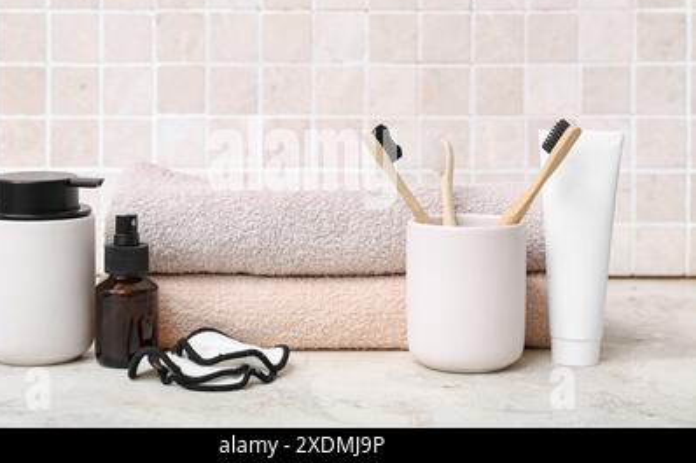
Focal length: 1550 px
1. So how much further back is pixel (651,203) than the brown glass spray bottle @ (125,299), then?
Approximately 37.3 centimetres.
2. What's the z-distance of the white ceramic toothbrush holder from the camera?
Approximately 102.8 centimetres.
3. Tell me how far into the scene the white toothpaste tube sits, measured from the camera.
Approximately 105.5 centimetres.
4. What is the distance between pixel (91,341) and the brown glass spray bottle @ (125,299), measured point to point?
Approximately 5.2 centimetres.
